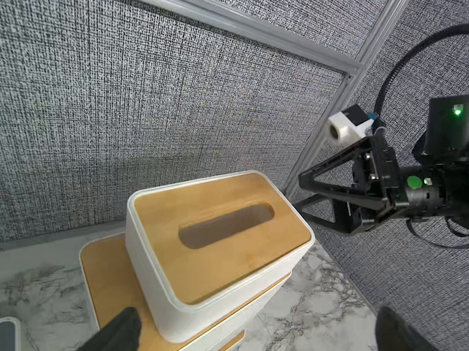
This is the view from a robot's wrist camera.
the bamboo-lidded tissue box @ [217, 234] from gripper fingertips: 13.9cm
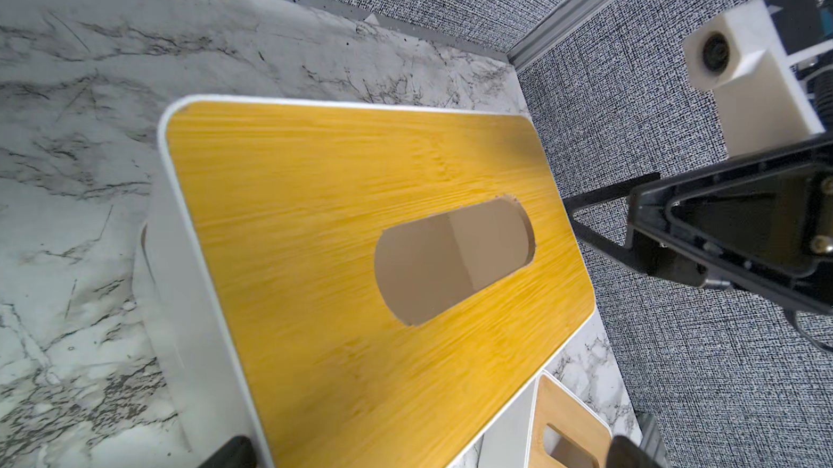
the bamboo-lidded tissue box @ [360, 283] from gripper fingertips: 4.9cm
